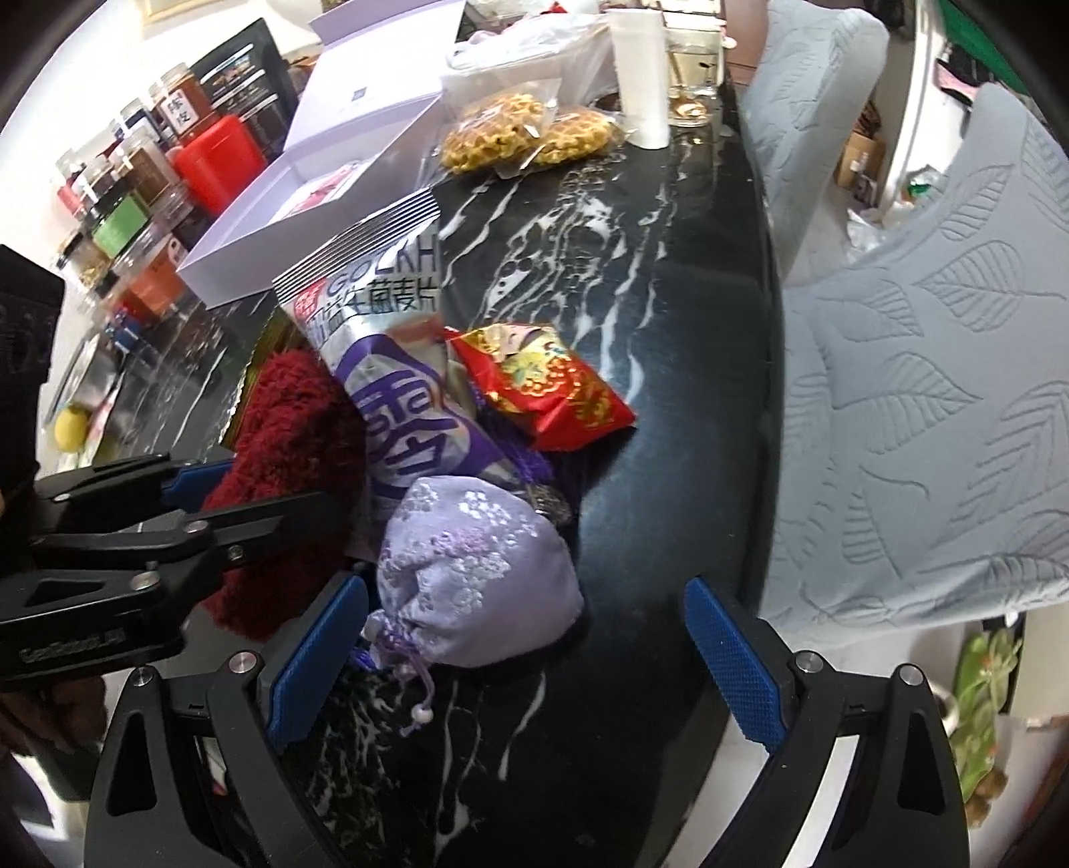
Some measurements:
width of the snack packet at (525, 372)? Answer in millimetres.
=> around 32 mm
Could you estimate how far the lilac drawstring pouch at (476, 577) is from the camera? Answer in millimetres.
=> around 103 mm
